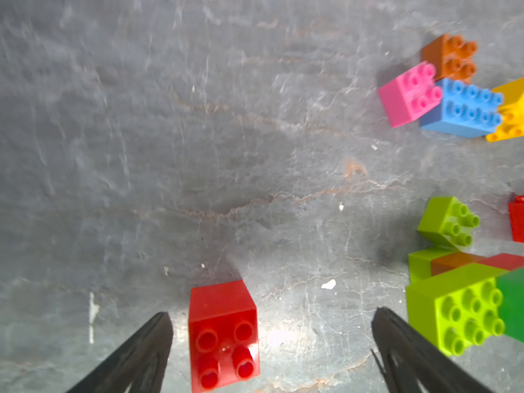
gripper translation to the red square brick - Left: 2.1 cm, down: 1.2 cm, forward: 0.2 cm
